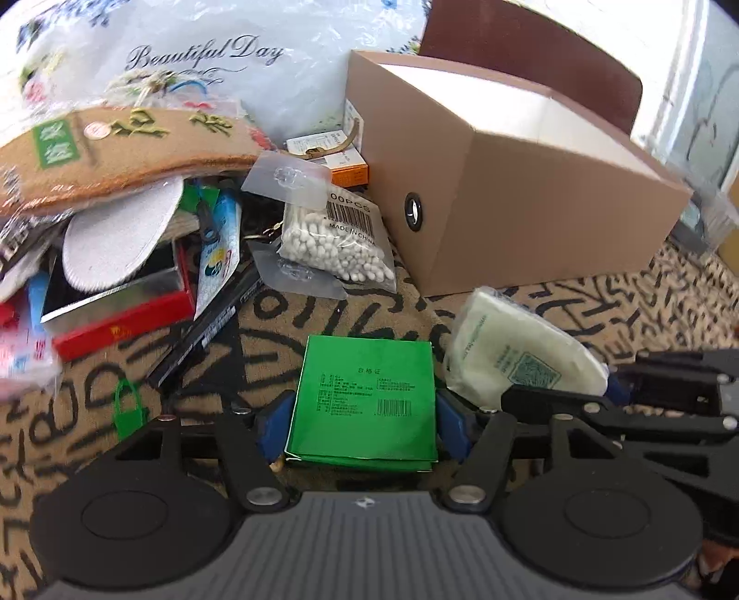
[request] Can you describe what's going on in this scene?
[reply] A black gripper is reaching toward a cluttered surface covered with a brown cloth that has black markings. A green carton sits between its jaws, with a large open brown box behind it. Bagged items and small packages are piled up on the left.
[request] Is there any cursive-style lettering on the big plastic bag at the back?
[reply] Yes, there is.
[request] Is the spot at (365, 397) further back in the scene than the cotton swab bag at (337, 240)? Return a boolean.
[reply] false
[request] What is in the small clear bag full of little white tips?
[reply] Cotton swabs
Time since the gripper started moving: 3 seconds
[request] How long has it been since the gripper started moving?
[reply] It has been 3 seconds since the gripper started moving.
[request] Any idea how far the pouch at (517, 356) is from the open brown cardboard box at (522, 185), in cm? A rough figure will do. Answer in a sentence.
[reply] The distance of the pouch at (517, 356) from the open brown cardboard box at (522, 185) is about 10cm.
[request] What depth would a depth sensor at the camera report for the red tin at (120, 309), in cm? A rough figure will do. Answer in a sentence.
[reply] The range from the camera to the red tin at (120, 309) is 16cm.
